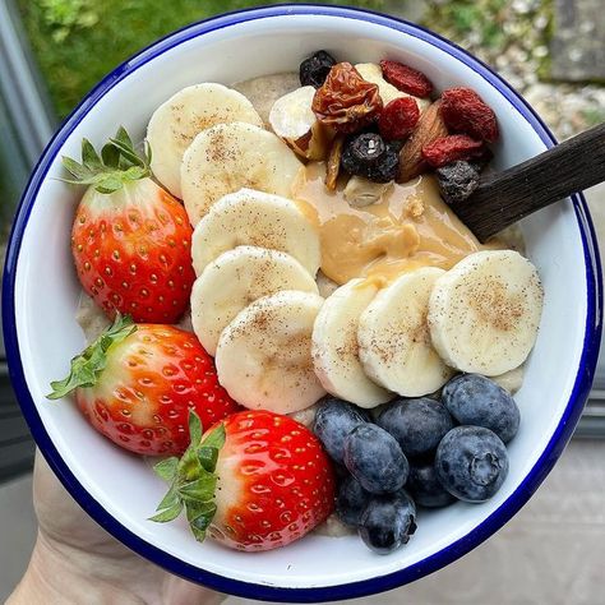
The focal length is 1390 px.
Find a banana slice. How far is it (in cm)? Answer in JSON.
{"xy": [402, 337], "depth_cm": 34.0}
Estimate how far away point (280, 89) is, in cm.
36.6
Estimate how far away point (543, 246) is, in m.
0.35
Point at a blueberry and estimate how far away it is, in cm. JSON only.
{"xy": [481, 405], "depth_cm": 33.2}
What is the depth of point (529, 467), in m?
0.33
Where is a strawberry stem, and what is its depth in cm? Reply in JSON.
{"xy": [192, 479], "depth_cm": 32.7}
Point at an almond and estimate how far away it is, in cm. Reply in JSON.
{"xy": [420, 141], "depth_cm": 34.5}
